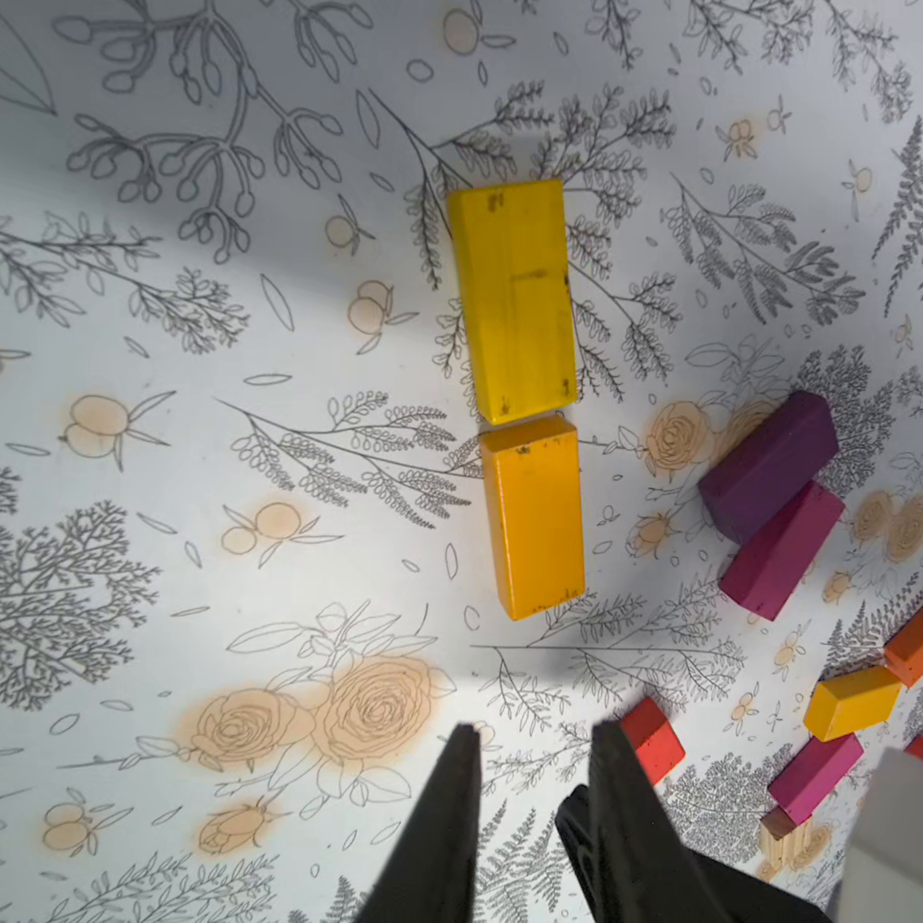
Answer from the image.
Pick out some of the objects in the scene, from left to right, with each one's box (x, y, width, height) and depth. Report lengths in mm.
1. yellow block: [448, 180, 130, 244]; 140 mm
2. yellow block: [479, 416, 106, 204]; 165 mm
3. red block: [620, 698, 66, 87]; 240 mm
4. purple block: [698, 391, 141, 154]; 213 mm
5. magenta block: [720, 482, 124, 138]; 232 mm
6. purple block: [769, 733, 94, 92]; 322 mm
7. yellow block: [804, 667, 99, 74]; 306 mm

